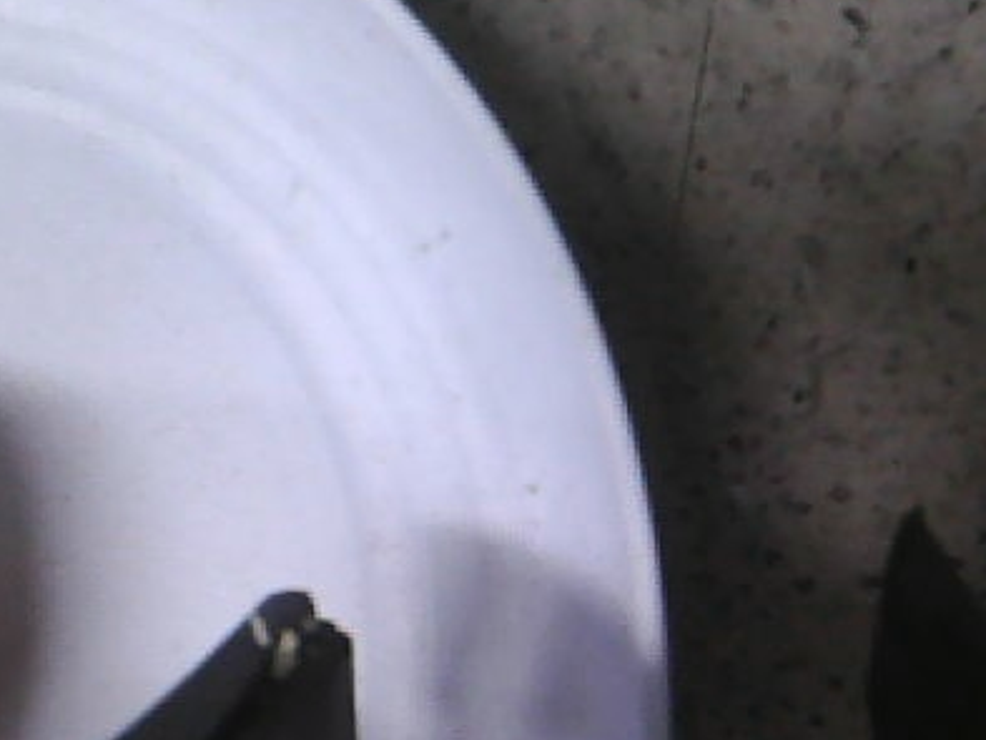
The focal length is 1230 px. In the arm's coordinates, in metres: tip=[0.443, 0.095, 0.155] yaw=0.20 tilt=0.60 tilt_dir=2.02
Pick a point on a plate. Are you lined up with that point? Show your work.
Plate: at (189, 312)
Where the gripper would land, going straight down: (616, 672)
Gap right in the picture ≈ -0.058 m
Gap up in the picture ≈ 0.044 m
Picture right, in the arm's axes = (cos(yaw), sin(yaw)) = (cos(0.20), sin(0.20)) = (0.980, 0.199)
Picture up, in the arm's axes = (-sin(yaw), cos(yaw)) = (-0.199, 0.980)
Move = gap right * picture right + gap up * picture up = -0.058 * (0.980, 0.199) + 0.044 * (-0.199, 0.980) = (-0.066, 0.032) m
Goal = tip + move = (0.443, 0.095) + (-0.066, 0.032) = (0.377, 0.127) m
Distance to move = sqrt((-0.066)^2 + 0.032^2) = 0.073 m
Lined up (within 0.02 m)? 0.073 >= 0.02, so no
